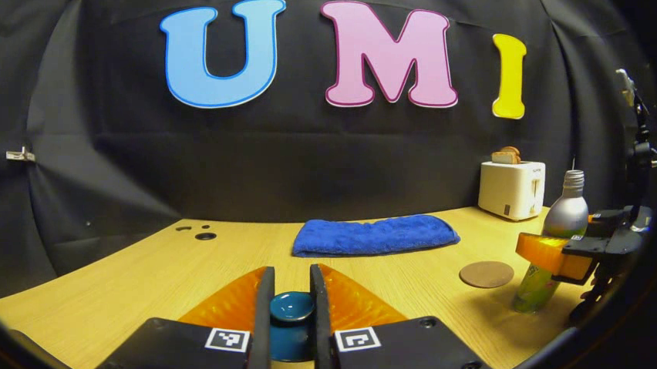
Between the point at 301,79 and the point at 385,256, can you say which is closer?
the point at 385,256

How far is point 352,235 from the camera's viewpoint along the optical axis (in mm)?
532

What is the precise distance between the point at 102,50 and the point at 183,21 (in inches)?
11.47

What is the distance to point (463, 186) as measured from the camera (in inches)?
26.92

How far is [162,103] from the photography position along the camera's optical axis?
0.490m

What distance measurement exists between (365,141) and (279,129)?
0.213m

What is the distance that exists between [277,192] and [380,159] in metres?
0.279

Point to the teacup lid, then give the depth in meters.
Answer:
(292, 307), 0.084 meters

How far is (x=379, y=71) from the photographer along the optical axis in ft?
1.771

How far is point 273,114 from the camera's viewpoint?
548mm

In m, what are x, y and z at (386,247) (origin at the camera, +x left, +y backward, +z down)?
(-0.120, -0.479, 0.146)

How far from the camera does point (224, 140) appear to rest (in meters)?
0.554

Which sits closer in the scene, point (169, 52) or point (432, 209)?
point (169, 52)

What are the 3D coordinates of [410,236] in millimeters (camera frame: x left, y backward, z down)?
(-178, -502, 130)

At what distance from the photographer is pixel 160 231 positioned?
52.5cm

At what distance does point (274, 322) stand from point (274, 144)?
537 mm

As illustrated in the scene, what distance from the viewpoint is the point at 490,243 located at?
460 millimetres
